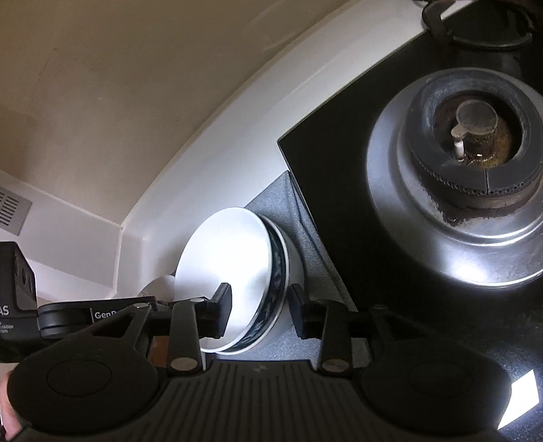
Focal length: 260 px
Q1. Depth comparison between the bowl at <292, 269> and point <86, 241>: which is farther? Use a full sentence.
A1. For the bowl at <292, 269> versus point <86, 241>, the deeper object is point <86, 241>.

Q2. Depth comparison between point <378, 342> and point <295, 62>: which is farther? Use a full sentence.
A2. For point <378, 342> versus point <295, 62>, the deeper object is point <295, 62>.

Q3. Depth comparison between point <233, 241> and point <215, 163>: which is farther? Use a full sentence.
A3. For point <233, 241> versus point <215, 163>, the deeper object is point <215, 163>.

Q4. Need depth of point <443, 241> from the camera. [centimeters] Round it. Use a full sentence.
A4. The photo places point <443, 241> at a depth of 14 centimeters.

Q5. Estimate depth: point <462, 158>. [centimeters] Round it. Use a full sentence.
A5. The camera sees point <462, 158> at a depth of 13 centimeters.

